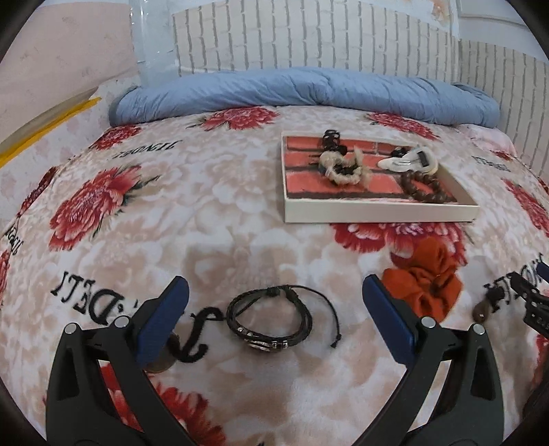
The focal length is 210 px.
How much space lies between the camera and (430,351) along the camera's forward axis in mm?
46

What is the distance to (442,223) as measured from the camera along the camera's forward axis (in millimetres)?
254

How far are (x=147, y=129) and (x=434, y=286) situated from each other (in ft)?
3.122

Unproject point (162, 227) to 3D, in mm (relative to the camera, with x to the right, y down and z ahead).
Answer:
(-149, 13, 257)

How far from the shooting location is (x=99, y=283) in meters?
0.184

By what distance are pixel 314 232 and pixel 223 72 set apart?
0.912 meters

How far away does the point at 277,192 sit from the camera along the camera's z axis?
307 mm

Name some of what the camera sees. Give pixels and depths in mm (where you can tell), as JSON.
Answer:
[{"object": "rolled blue quilt", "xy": [308, 91], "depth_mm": 693}, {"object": "black leather cord bracelet", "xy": [270, 320]}, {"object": "orange scrunchie", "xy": [428, 284], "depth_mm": 154}]

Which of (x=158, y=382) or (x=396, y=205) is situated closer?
(x=158, y=382)

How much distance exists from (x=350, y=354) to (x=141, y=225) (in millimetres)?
298

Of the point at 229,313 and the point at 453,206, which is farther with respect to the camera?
the point at 453,206

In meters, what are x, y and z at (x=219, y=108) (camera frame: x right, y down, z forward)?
(-0.213, -0.428, 0.730)

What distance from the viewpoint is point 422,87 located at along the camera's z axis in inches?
25.78

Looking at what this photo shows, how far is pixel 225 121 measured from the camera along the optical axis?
0.600m

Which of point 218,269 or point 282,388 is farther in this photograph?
point 218,269

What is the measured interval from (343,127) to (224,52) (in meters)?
0.906

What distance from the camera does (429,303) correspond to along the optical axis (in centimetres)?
13.0

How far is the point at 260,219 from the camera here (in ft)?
0.869
